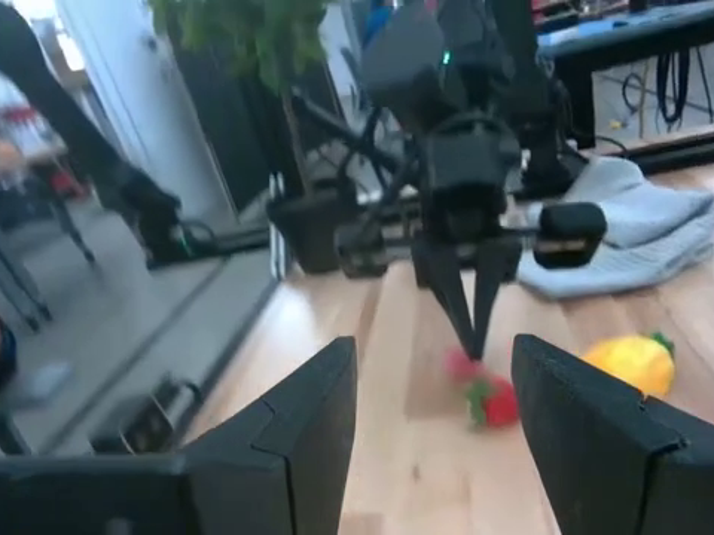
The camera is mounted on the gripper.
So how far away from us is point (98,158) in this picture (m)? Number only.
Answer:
0.727
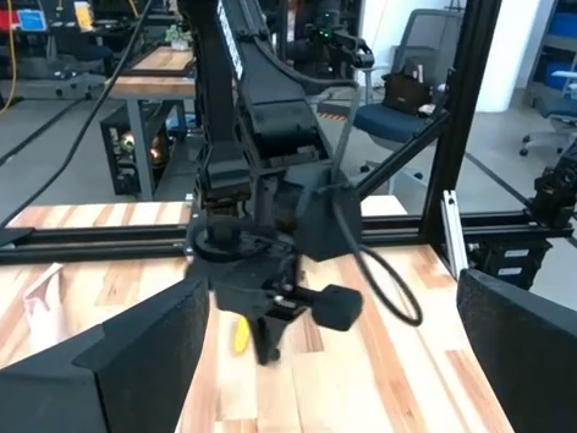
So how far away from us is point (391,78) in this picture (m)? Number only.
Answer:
2.466
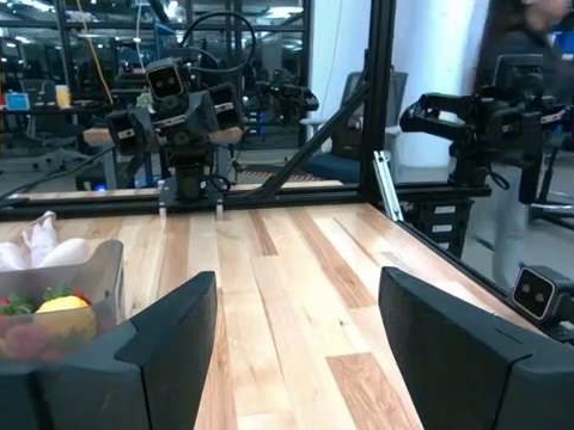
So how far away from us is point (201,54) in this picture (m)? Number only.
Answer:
0.606
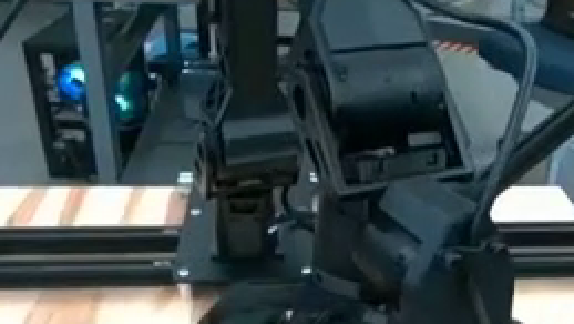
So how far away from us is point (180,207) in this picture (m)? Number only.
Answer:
0.771
